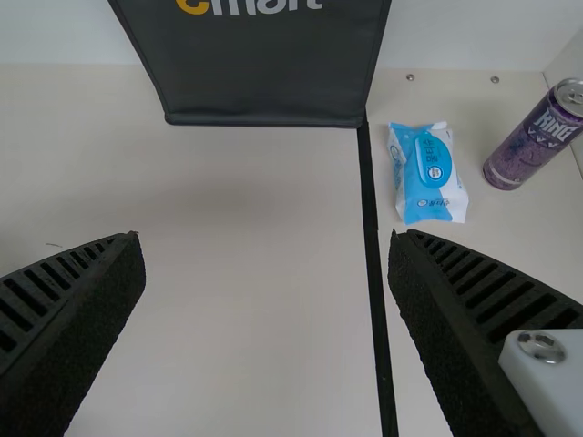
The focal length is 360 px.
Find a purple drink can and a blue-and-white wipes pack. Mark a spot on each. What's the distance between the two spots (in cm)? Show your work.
Purple drink can: at (553, 123), depth ≈ 38.0 cm
Blue-and-white wipes pack: at (432, 191), depth ≈ 44.1 cm
Offset across the image ≈ 12.8 cm
Depth offset = 44.1 - 38.0 = 6.1 cm
Distance = √(offset across the image² + depth offset²) = √(12.8² + 6.1²) = 14.2 cm
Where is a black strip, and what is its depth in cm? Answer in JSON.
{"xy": [387, 405], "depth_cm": 38.4}
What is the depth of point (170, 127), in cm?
53.3
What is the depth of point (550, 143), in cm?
39.9
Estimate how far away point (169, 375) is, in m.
0.393
